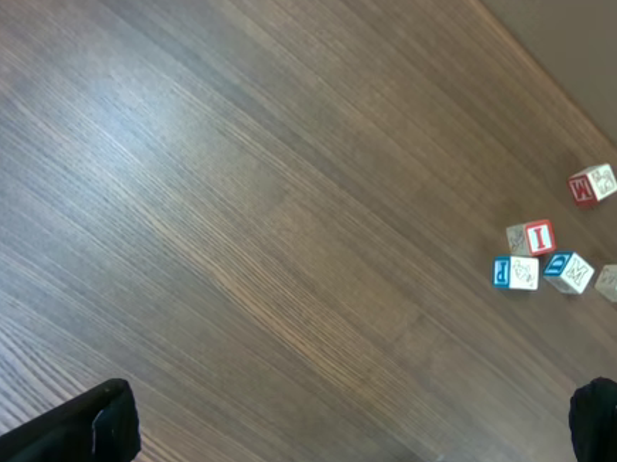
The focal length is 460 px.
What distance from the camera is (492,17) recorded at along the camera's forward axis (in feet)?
1.528

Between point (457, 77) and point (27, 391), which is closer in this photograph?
point (27, 391)

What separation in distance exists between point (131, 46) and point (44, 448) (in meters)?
0.399

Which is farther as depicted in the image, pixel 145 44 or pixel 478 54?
pixel 478 54

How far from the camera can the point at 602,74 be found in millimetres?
429

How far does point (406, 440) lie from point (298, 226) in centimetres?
21.8

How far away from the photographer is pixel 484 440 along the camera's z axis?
41.9cm

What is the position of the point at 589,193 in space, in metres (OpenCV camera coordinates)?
(0.284, -0.038, 0.436)

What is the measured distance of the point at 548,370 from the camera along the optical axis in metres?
0.436

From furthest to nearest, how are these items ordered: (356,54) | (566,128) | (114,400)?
(566,128)
(356,54)
(114,400)

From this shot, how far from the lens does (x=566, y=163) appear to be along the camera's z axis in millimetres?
463

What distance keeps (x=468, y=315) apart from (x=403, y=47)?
26.9 cm

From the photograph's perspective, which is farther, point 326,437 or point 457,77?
point 457,77

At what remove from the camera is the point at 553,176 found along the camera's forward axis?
0.459 metres

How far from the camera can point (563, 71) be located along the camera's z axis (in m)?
0.459

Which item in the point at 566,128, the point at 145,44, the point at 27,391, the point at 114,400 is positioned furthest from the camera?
the point at 566,128

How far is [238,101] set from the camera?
0.416 m

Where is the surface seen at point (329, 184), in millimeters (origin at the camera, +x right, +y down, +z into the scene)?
(20, -42, 421)

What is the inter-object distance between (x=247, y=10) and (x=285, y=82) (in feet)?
0.239

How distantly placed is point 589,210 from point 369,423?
319mm

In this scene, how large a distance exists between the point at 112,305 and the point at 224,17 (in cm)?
26.4

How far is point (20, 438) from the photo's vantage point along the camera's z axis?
72 millimetres

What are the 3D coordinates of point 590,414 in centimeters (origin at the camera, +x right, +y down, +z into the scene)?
(5.6, 3.7, 8.5)
